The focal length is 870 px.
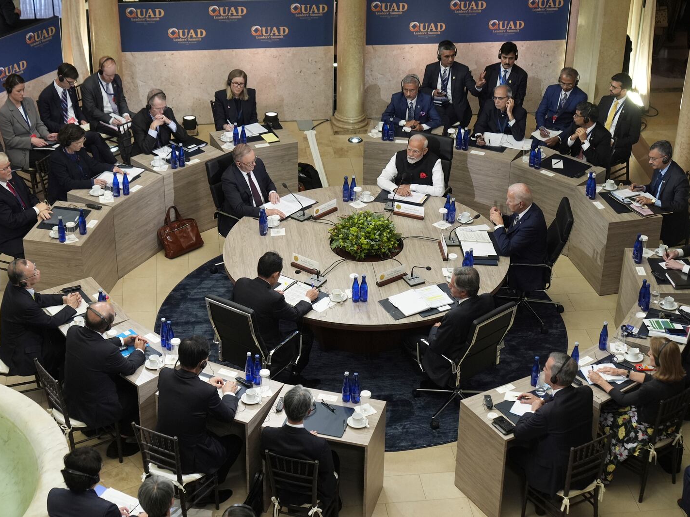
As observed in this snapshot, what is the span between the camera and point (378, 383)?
7656 millimetres

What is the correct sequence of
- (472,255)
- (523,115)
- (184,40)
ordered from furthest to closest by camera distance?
1. (184,40)
2. (523,115)
3. (472,255)

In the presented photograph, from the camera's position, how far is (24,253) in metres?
8.21

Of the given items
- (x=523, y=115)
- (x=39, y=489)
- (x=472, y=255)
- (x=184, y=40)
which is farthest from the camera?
(x=184, y=40)

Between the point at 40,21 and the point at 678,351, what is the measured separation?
29.8 feet

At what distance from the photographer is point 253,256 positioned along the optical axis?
792 cm

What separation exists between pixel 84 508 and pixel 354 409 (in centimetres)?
196

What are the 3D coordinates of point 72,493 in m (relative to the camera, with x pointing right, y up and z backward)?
(-1.54, -1.33, -4.94)

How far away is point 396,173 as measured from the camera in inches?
372

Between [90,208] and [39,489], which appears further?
[90,208]

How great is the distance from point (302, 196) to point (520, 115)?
3.04 m

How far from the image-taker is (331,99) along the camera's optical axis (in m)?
12.9

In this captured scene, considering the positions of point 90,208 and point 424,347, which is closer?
point 424,347

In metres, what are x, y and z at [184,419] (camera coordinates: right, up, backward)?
(-1.08, -1.09, -5.84)

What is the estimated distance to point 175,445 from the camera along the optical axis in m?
5.62

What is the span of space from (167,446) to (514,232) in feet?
12.6

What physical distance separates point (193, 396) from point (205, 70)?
748 cm

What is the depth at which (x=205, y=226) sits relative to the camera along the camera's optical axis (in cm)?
1010

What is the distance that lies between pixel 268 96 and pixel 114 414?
23.6ft

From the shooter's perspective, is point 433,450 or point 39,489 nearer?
point 39,489

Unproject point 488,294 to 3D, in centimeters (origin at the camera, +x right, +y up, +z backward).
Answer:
(115, -29, -691)

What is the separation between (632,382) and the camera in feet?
20.8

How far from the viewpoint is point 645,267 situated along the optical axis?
310 inches
